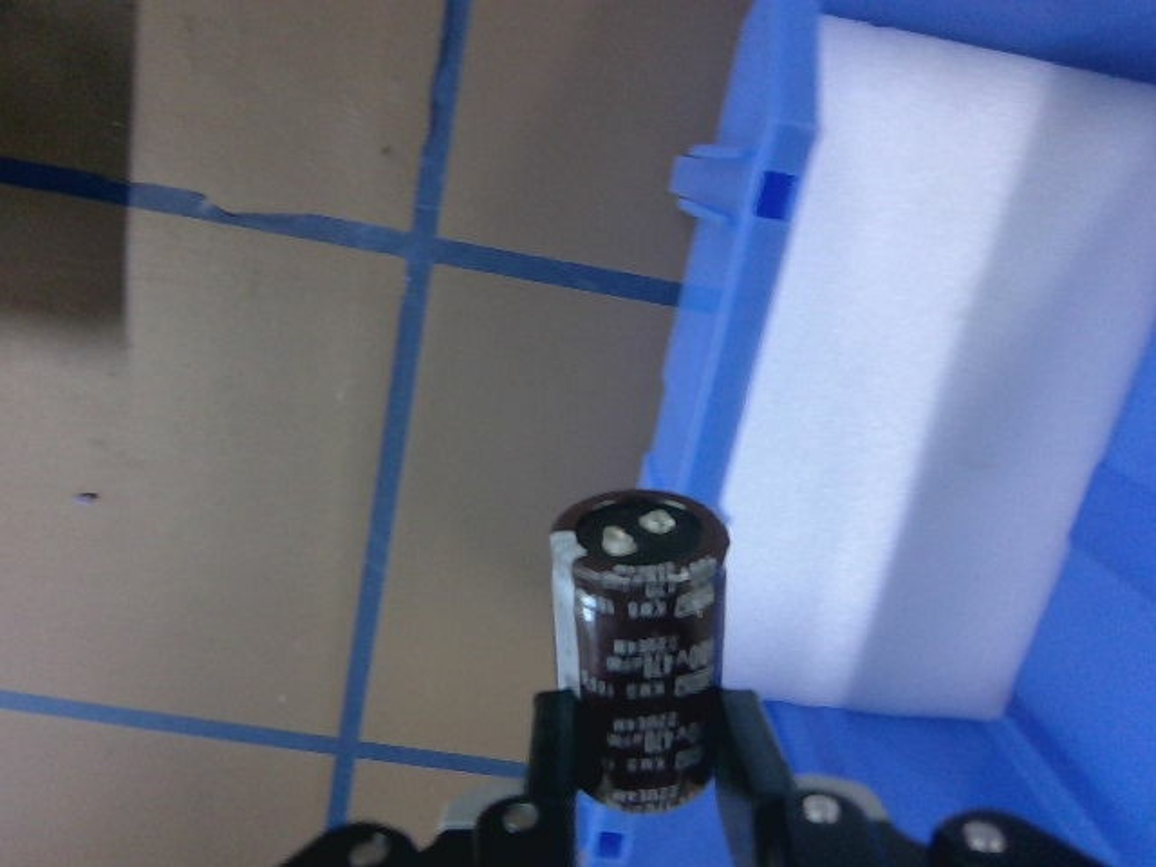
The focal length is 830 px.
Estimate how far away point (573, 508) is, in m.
0.153
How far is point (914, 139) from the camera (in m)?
0.319
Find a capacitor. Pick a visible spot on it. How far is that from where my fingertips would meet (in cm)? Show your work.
Where the fingertips would meet: pixel (645, 741), depth: about 16.0 cm
Capacitor: pixel (640, 555), depth: about 13.9 cm
Ahead = object depth - fingertip depth = 13.9 - 16.0 = -2.1 cm
Right of the fingertips: about -0.2 cm
Down from the fingertips: about -3.9 cm
Straight-line distance = sqrt(ahead^2 + right^2 + down^2) = sqrt((-2.1)^2 + (-0.2)^2 + (-3.9)^2) = 4.4 cm
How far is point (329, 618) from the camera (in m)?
0.383
